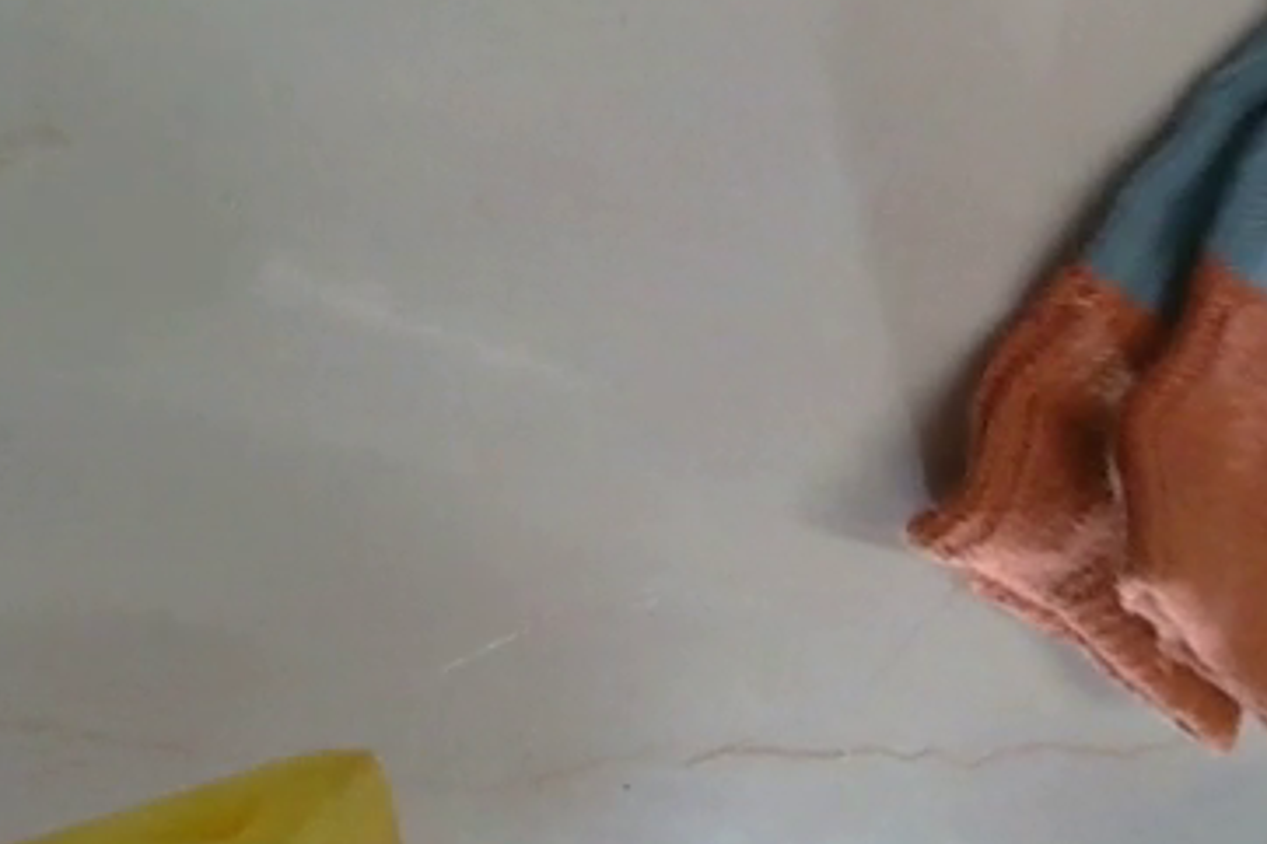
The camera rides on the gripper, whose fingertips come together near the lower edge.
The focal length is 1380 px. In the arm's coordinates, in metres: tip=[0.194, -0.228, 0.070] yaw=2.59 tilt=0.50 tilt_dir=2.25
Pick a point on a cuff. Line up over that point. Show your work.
Cuff: pixel (1177, 502)
Spot straight below the gripper: (583, 399)
Error right in the image ≈ 0.058 m
Error up in the image ≈ -0.022 m
Image right, in the arm's axes = (cos(yaw), sin(yaw)) = (cos(2.59), sin(2.59)) = (-0.852, 0.524)
Image up, in the arm's axes = (-sin(yaw), cos(yaw)) = (-0.524, -0.852)
Move = error right * image right + error up * image up = 0.058 * (-0.852, 0.524) + (-0.022) * (-0.524, -0.852) = (-0.038, 0.049) m
New position = tip + move = (0.194, -0.228) + (-0.038, 0.049) = (0.156, -0.179) m
Distance to move = sqrt((-0.038)^2 + 0.049^2) = 0.062 m
Lined up already (within 0.02 m)? 0.062 >= 0.02, so no
